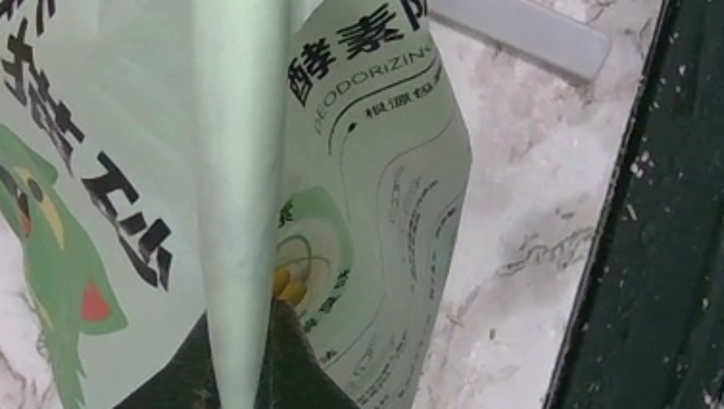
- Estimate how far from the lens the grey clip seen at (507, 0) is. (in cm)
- 34.9 centimetres from the camera.
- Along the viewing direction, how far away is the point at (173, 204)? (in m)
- Approximately 0.136 metres.
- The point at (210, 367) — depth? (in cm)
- Maybe 10.6 centimetres.
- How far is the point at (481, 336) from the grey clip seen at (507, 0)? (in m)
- roughly 0.139 metres
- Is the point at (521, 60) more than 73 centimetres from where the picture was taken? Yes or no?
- no
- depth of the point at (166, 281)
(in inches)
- Estimated at 5.8 inches.
